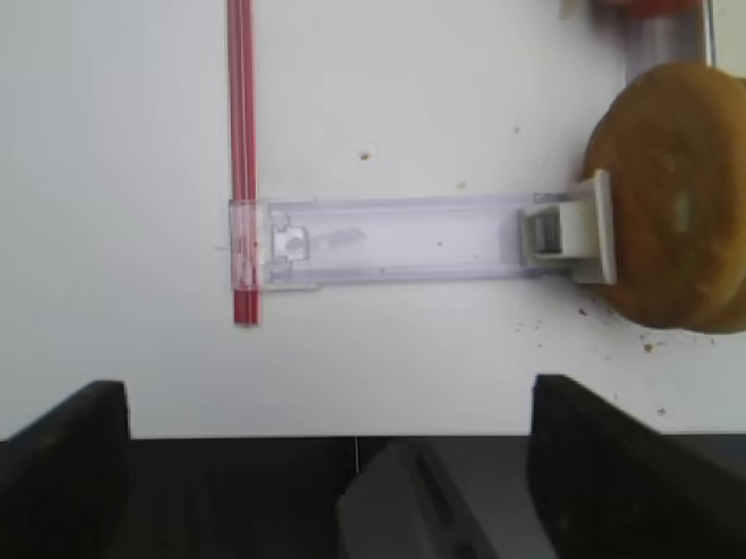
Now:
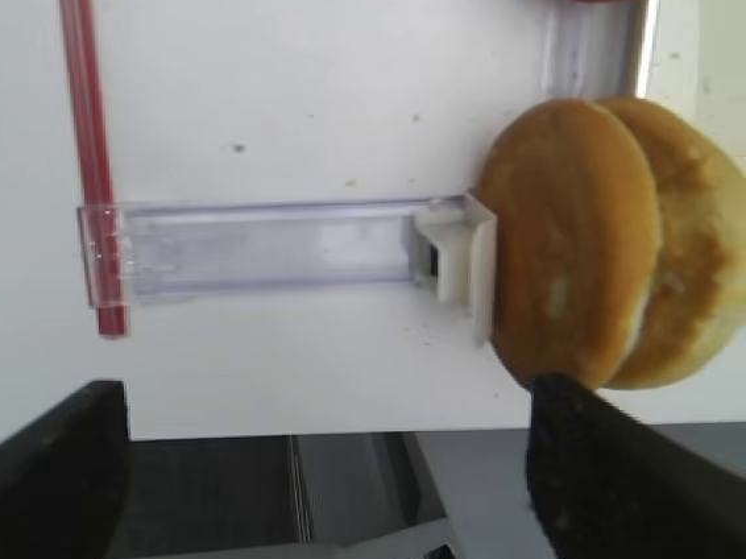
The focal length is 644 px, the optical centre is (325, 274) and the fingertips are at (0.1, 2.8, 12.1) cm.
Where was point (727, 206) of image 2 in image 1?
out of view
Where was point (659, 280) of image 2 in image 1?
out of view
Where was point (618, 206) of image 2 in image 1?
[727, 106]
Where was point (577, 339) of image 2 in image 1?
[712, 235]
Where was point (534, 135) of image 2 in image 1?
[632, 100]
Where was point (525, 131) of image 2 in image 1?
[622, 104]
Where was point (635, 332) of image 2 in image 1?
out of view
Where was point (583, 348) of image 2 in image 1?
[717, 239]
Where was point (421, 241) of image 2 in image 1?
[532, 225]
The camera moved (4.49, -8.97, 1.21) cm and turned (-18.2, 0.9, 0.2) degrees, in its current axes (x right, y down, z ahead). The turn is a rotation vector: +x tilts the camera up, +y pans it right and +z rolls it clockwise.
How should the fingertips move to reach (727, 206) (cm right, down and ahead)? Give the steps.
Same point in image 1: out of view, so can't triangulate
Depth by eye: about 16.4 cm
Right of the camera = (x - centre x) * depth / focal length = (727 - 325) * 16.4 / 644 = 10.2 cm
Down from the camera = (y - centre y) * depth / focal length = (206 - 274) * 16.4 / 644 = -1.7 cm
Offset = (right, down, depth) - fingertips = (10.2, -1.7, 16.4) - (0.1, 2.8, 12.1) = (10.1, -4.5, 4.3) cm
Between the fingers? no
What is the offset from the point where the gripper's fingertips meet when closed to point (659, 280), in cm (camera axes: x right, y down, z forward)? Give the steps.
Same point in image 1: out of view, so can't triangulate
Depth by eye: about 17.9 cm
Right of the camera = (x - centre x) * depth / focal length = (659 - 325) * 17.9 / 644 = 9.3 cm
Down from the camera = (y - centre y) * depth / focal length = (280 - 274) * 17.9 / 644 = 0.2 cm
Offset = (right, down, depth) - fingertips = (9.3, 0.2, 17.9) - (0.1, 2.8, 12.1) = (9.2, -2.6, 5.8) cm
Between the fingers? no
